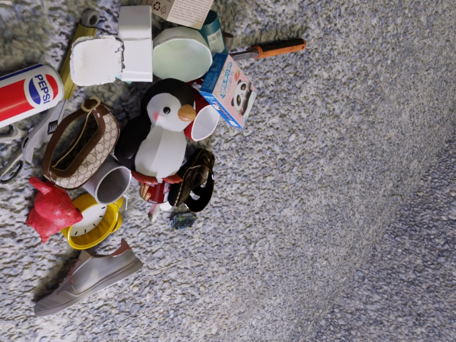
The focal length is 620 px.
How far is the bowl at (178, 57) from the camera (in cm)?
112.7
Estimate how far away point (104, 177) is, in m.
1.13
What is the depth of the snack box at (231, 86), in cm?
119.1
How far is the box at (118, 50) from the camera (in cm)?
99.7
